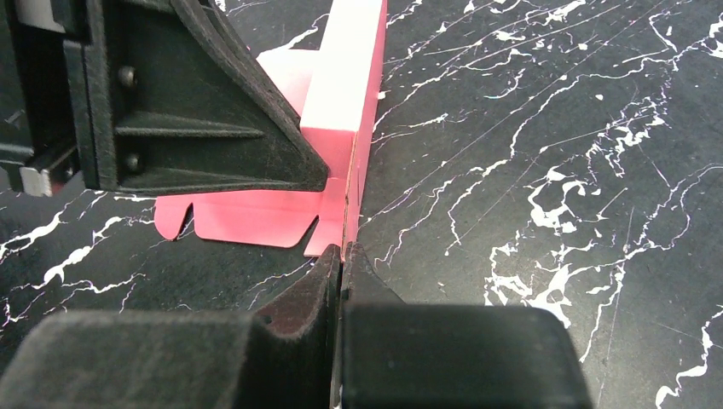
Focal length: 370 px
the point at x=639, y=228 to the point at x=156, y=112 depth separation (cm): 7.6
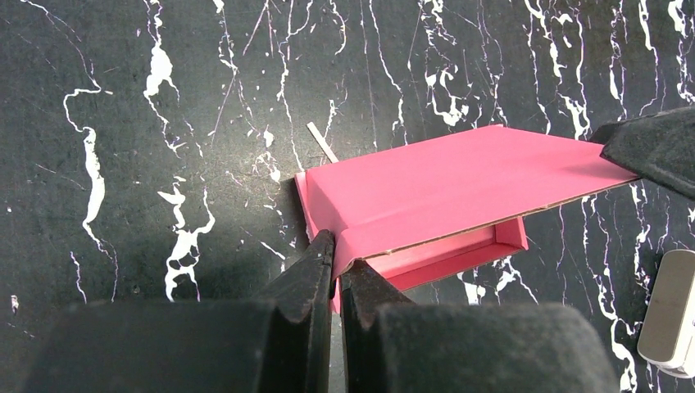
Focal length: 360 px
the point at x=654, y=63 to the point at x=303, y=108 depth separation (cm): 12.0
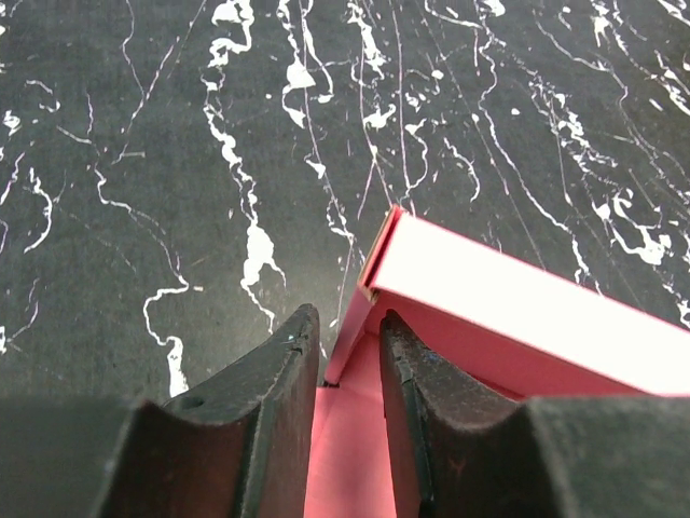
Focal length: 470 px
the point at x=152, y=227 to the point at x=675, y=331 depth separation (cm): 8.7
